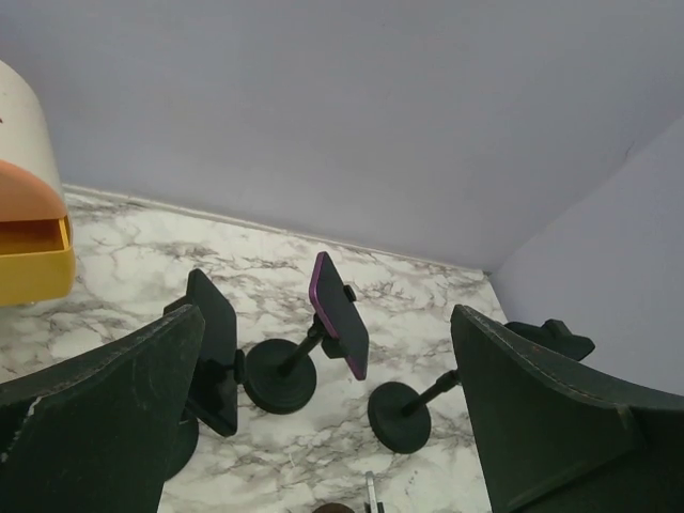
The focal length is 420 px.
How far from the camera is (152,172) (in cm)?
65.8

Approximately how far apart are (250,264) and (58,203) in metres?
0.343

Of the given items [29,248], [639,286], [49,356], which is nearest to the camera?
[29,248]

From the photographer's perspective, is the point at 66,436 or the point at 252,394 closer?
the point at 66,436

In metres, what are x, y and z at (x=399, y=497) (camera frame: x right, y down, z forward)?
(0.076, 0.334, 0.590)

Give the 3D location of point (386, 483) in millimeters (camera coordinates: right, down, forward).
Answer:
(58, 316, 593)

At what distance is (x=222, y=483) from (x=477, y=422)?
1.545 ft

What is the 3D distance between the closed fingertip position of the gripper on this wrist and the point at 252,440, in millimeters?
461

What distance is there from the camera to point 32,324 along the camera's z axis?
0.501 metres

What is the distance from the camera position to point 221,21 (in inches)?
19.59

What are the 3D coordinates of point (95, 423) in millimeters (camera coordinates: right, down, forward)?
(-52, 34, 86)

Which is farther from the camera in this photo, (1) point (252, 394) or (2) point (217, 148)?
(2) point (217, 148)

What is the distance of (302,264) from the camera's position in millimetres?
774

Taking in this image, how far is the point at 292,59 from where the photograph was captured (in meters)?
0.548

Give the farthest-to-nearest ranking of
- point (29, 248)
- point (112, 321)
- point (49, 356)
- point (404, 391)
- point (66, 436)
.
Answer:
point (404, 391) > point (112, 321) > point (49, 356) > point (29, 248) > point (66, 436)

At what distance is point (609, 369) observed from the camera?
0.794 metres

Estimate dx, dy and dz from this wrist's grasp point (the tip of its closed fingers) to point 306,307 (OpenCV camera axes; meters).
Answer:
(-0.061, 0.059, 0.568)

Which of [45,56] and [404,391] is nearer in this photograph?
[45,56]

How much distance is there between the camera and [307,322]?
2.295ft

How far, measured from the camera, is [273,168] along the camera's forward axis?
2.266 ft

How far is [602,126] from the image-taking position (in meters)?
0.734

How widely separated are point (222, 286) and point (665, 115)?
824 millimetres

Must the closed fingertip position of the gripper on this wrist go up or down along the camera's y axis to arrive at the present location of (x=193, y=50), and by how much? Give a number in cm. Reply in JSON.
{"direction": "up", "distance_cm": 28.3}

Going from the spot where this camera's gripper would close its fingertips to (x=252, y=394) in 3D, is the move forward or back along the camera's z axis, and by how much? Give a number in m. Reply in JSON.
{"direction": "forward", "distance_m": 0.422}

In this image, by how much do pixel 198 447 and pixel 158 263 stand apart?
277 millimetres

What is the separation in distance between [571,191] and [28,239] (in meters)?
0.916

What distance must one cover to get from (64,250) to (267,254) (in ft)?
1.244
